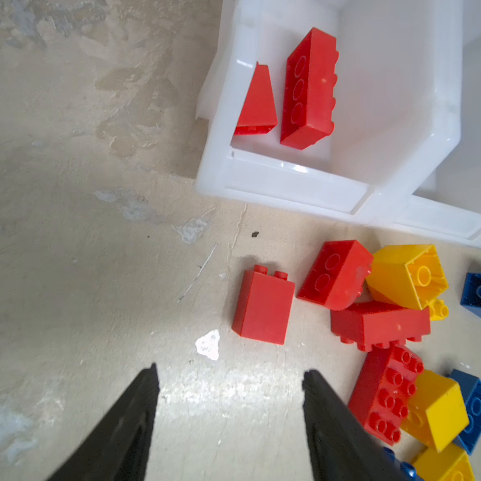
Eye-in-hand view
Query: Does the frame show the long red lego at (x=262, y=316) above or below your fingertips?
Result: Above
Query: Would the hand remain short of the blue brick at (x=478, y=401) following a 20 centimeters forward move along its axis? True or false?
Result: False
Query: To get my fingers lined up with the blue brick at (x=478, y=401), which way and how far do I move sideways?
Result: Right 20.7 centimeters
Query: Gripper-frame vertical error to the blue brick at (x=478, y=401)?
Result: Down 13.0 centimeters
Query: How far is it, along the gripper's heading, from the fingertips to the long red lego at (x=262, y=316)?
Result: 6.8 centimeters
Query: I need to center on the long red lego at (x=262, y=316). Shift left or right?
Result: Right
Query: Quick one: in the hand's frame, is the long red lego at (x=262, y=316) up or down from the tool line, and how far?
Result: Down 3.2 centimeters
